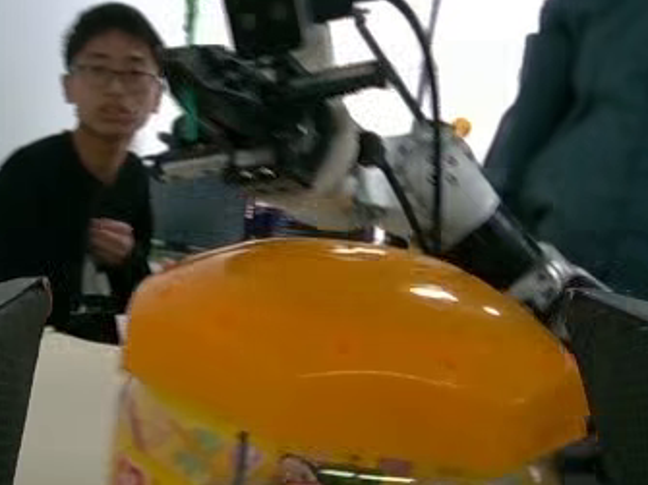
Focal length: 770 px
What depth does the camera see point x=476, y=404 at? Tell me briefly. Its depth is about 18.3 cm.
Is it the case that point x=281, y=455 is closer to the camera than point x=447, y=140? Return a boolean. true
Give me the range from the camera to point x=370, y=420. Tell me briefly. Somewhere near 17.7 cm.
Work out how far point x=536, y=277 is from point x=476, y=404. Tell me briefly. Roughly 29.6 cm.
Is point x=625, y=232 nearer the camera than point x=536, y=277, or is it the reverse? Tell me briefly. It looks like point x=536, y=277 is nearer.
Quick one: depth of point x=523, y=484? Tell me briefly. Close to 18.6 cm.
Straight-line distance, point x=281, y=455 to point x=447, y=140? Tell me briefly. 29.3 cm or so.
